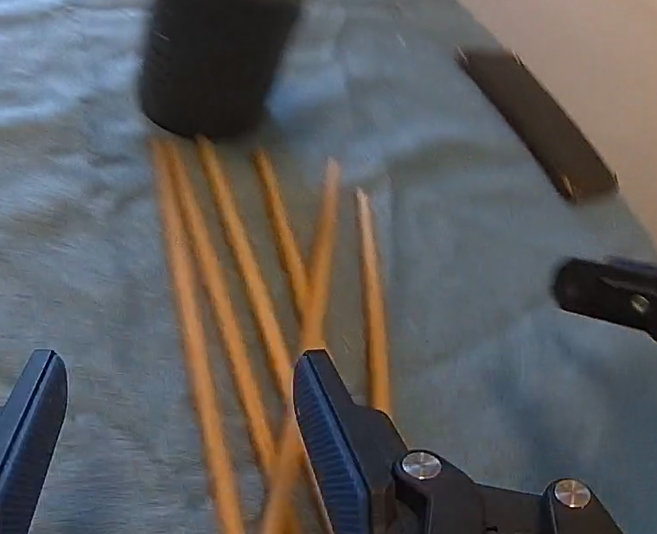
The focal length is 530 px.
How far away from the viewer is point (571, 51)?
0.543 m

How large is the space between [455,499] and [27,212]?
0.201m

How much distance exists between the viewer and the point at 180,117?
9.81 inches

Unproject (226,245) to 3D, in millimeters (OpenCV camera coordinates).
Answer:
(-45, -9, 231)

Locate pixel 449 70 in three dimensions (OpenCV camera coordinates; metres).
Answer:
(0.105, -0.154, 0.406)

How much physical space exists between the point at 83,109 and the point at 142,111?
31 mm

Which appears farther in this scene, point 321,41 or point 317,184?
point 321,41

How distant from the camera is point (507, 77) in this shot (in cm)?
42.3

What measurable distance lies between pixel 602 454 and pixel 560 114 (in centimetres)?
28.6

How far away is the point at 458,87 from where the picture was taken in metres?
0.395

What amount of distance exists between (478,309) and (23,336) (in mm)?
211

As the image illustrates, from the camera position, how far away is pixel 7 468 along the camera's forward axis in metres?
0.071

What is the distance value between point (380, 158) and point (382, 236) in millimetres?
59

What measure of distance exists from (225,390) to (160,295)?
0.047 meters

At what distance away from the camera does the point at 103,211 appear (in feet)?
0.708

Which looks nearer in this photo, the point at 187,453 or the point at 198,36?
the point at 187,453

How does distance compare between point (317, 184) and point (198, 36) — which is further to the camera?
point (317, 184)

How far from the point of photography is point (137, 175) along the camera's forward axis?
9.21 inches

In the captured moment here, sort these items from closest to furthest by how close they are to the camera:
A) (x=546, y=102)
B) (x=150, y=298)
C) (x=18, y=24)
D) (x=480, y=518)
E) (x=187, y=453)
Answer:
1. (x=480, y=518)
2. (x=187, y=453)
3. (x=150, y=298)
4. (x=18, y=24)
5. (x=546, y=102)

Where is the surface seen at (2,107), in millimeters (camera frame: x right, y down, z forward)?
(-164, -82, 226)

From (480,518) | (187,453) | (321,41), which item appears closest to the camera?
(480,518)

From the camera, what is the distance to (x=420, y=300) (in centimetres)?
25.5

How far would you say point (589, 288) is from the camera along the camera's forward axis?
0.174 m
